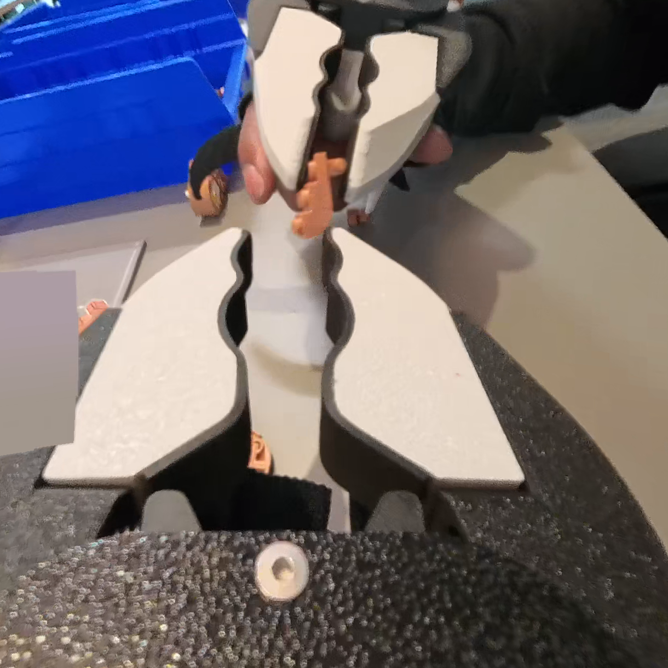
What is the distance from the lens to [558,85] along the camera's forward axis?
310 mm

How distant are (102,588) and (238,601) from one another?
0.015 m

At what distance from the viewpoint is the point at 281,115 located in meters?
0.134

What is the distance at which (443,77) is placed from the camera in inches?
6.07

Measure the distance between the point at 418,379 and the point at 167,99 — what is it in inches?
12.34

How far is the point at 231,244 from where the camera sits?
0.111 m

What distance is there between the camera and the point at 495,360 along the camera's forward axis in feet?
0.286

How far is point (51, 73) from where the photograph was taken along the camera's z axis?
0.436 meters

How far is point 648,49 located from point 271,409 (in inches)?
14.09

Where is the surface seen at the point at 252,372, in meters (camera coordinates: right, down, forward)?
(-0.045, 0.018, 0.234)

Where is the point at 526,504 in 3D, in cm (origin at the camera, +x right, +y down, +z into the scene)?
(2.5, 2.2, 6.7)

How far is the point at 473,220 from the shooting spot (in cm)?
28.3

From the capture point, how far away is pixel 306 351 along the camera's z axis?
0.238m

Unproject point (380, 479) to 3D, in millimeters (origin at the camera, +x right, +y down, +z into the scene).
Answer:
(6, 21, 73)

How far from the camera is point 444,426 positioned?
75 millimetres

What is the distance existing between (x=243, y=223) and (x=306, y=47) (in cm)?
17.5
